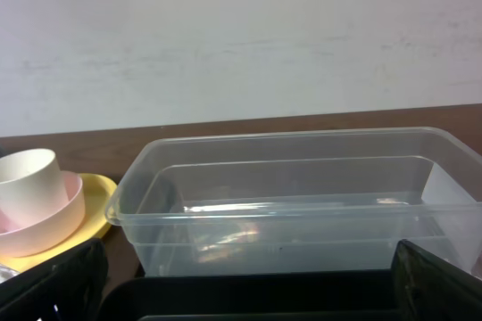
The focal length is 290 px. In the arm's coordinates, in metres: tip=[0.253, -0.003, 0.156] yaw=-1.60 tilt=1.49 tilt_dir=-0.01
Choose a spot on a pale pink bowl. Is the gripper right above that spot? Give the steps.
Pale pink bowl: at (17, 242)
Spot straight below the gripper: below the picture
Offset right in the picture ~ -0.248 m
Offset up in the picture ~ 0.145 m
Picture right, in the arm's axes = (cos(yaw), sin(yaw)) = (cos(-1.60), sin(-1.60)) = (-0.029, -1.000)
Picture up, in the arm's axes = (-sin(yaw), cos(yaw)) = (1.000, -0.029)
Move = offset right * picture right + offset up * picture up = -0.248 * (-0.029, -1.000) + 0.145 * (1.000, -0.029) = (0.152, 0.244) m
Goal = tip + move = (0.253, -0.003) + (0.152, 0.244) = (0.405, 0.241) m
Length of the move = sqrt(0.152**2 + 0.244**2) = 0.287 m
Lined up (within 0.02 m)? 0.287 >= 0.02, so no
